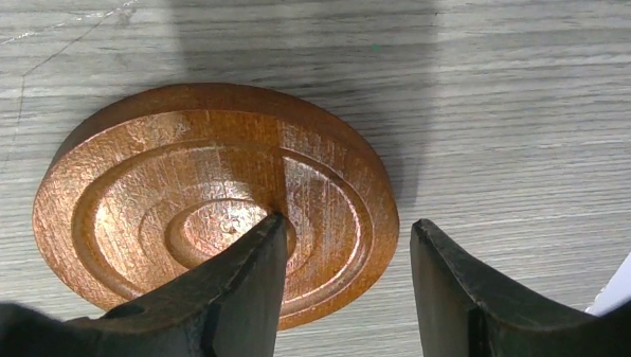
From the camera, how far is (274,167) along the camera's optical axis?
127 mm

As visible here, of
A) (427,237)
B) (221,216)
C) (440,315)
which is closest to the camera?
(440,315)

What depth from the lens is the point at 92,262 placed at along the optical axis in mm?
147

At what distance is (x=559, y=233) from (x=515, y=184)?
0.131 ft

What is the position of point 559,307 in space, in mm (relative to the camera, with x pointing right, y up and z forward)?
(41, -22, 73)

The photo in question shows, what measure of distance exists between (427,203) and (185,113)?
85 millimetres

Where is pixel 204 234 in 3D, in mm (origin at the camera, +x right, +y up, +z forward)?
(-34, -17, 145)

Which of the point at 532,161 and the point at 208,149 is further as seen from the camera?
the point at 532,161

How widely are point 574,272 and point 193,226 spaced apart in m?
0.163

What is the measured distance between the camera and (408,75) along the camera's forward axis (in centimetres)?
11.9

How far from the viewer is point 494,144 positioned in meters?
0.138

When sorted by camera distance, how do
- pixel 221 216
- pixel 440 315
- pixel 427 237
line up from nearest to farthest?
pixel 440 315 → pixel 427 237 → pixel 221 216

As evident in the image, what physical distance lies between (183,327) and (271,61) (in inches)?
2.78

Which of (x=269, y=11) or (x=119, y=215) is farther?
(x=119, y=215)

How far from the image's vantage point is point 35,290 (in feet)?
0.573

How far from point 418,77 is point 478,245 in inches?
3.31

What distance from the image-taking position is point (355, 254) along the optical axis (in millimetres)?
152

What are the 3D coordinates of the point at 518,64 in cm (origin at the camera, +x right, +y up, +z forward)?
(5.5, 3.1, 11.8)

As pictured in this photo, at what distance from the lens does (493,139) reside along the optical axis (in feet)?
0.448

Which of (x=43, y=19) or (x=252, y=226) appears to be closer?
(x=43, y=19)

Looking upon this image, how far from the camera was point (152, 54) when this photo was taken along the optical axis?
0.367 feet

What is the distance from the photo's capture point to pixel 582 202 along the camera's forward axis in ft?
0.528

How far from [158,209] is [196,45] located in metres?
0.050
